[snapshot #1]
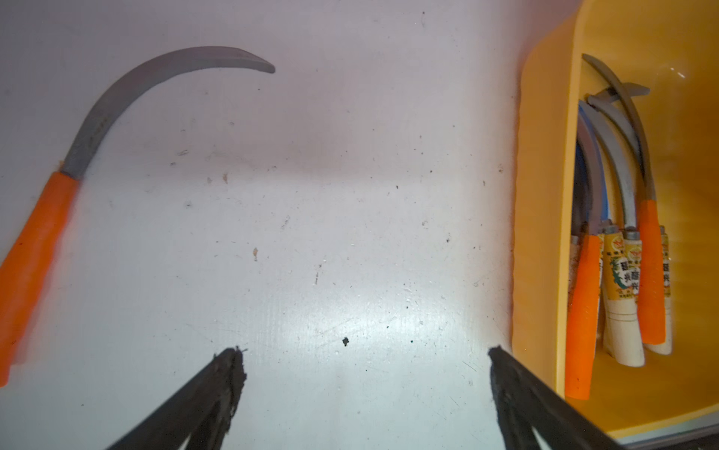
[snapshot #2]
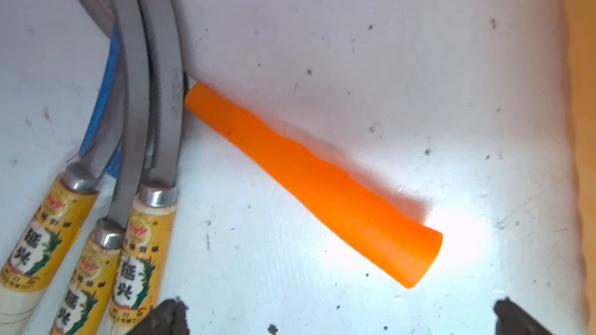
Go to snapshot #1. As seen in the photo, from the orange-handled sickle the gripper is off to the right.
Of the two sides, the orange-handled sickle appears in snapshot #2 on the right.
